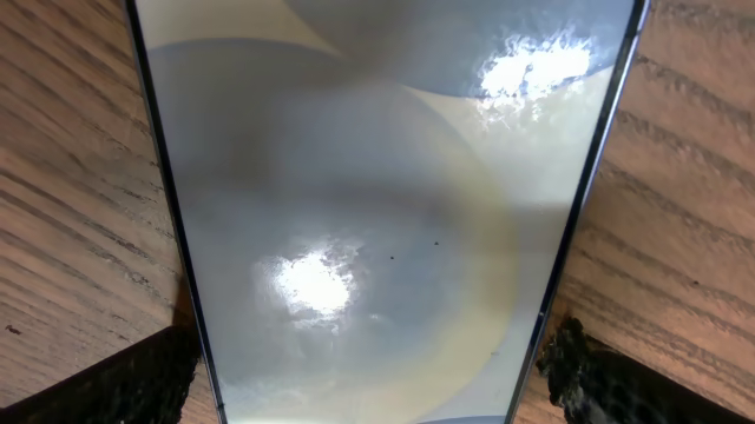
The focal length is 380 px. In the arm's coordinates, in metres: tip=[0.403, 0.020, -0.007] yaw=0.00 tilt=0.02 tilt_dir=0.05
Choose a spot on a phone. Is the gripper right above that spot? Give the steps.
Phone: pixel (378, 212)
Spot straight below the gripper: (375, 347)
Offset right in the picture ≈ 0.000 m
Offset up in the picture ≈ 0.040 m
Picture right, in the arm's axes = (cos(yaw), sin(yaw)) = (cos(0.00), sin(0.00)) = (1.000, 0.000)
Picture up, in the arm's axes = (-sin(yaw), cos(yaw)) = (0.000, 1.000)
Move = offset right · picture right + offset up · picture up = 0.000 · (1.000, 0.000) + 0.040 · (0.000, 1.000) = (0.000, 0.040) m
Target = tip + move = (0.403, 0.020) + (0.000, 0.040) = (0.403, 0.060) m
Distance to move = √(0.000² + 0.040²) = 0.040 m
Lined up (within 0.02 m)? 0.040 ≥ 0.02, so no
